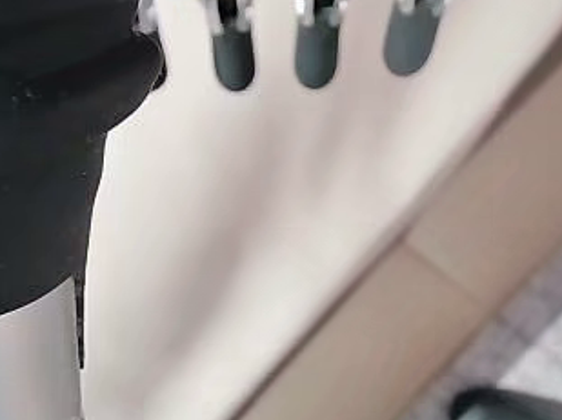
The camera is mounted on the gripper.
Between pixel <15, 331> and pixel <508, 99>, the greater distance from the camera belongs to pixel <508, 99>.
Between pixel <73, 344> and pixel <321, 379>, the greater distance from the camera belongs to pixel <321, 379>.
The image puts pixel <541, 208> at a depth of 15.3 inches.
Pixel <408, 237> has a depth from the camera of 15.0 inches.
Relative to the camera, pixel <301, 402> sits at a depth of 14.8 inches.
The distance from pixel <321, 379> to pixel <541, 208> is 7.1 inches.
